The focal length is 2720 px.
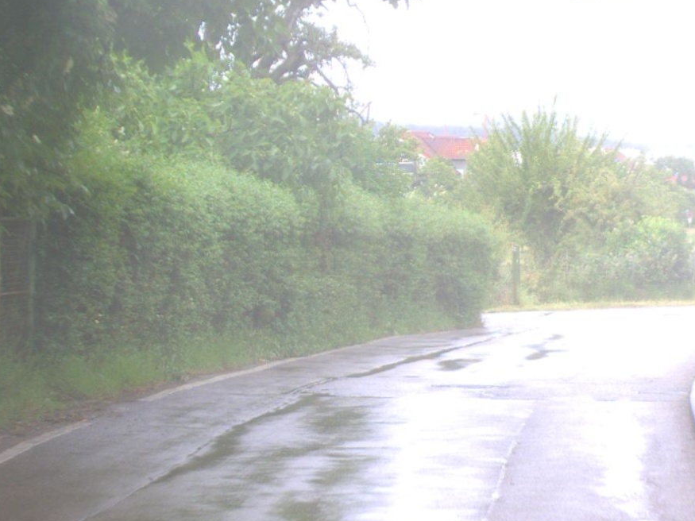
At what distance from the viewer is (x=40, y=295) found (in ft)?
74.6

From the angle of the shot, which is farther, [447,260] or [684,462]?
[447,260]

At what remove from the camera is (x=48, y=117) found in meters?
17.6

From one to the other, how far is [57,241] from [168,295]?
7.12 feet

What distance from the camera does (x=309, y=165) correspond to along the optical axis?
100 ft

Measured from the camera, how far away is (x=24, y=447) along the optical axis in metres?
17.8

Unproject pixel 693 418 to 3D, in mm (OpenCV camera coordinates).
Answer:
(2759, 1255, 21642)

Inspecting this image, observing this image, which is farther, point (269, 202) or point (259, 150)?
point (259, 150)

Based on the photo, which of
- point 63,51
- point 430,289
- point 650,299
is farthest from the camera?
point 650,299

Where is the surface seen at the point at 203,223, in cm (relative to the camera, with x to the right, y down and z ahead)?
(-133, -34, 2540)

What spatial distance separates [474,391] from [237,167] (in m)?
5.65

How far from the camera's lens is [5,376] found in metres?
20.6

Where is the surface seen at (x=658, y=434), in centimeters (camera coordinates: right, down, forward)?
(230, 127, 1998)

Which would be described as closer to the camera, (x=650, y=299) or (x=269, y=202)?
(x=269, y=202)

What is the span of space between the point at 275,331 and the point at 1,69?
36.7 feet

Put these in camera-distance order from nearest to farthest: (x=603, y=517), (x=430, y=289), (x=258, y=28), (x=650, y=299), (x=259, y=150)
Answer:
(x=603, y=517) < (x=258, y=28) < (x=259, y=150) < (x=430, y=289) < (x=650, y=299)

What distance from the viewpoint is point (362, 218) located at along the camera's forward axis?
32815mm

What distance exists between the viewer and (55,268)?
2275cm

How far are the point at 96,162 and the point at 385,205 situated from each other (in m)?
10.4

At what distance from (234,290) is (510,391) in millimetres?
3798

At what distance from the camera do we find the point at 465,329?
4197 centimetres

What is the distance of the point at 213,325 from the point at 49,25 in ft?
30.9

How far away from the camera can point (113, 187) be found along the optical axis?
2325 cm
